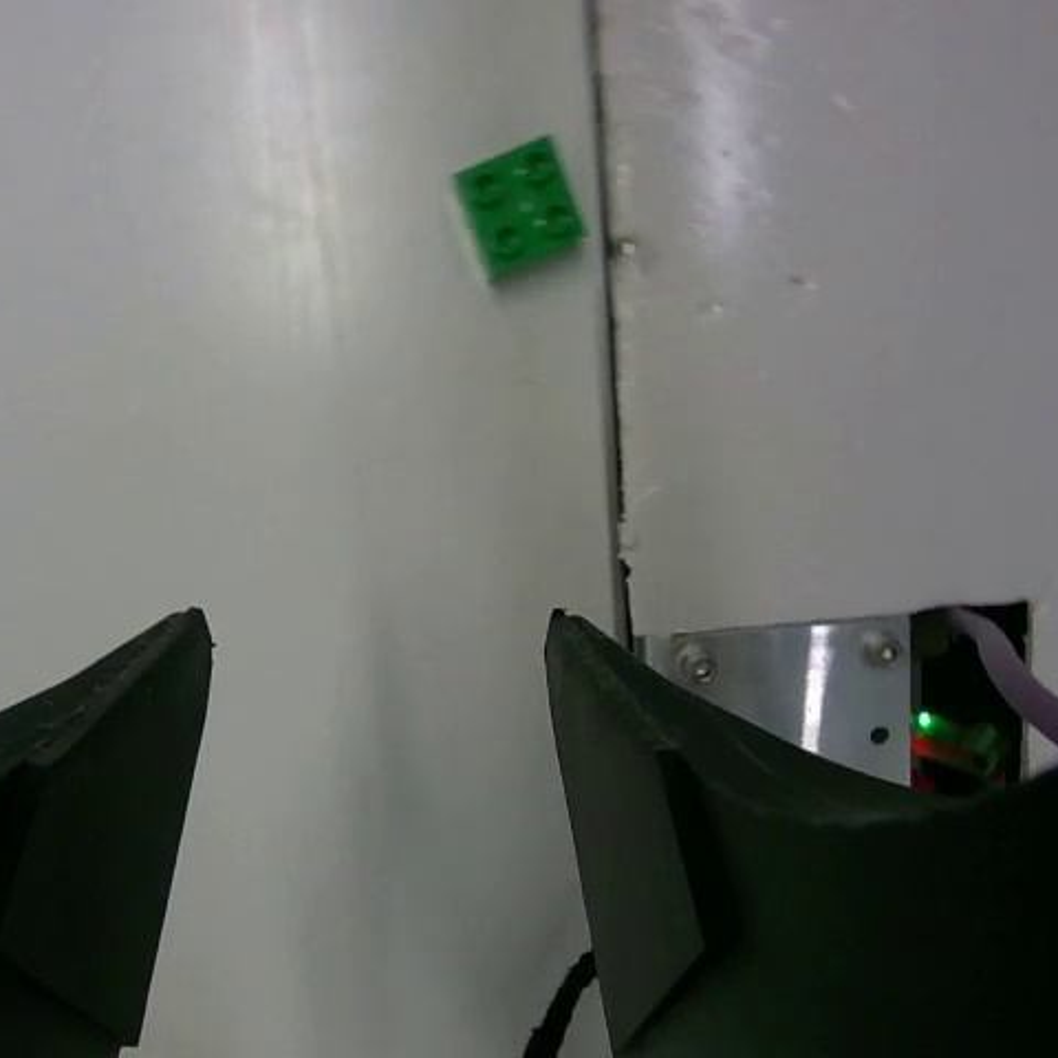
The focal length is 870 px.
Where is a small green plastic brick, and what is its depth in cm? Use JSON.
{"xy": [516, 197], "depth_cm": 25.2}
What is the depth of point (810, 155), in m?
0.256
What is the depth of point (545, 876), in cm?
30.1
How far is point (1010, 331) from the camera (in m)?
0.264
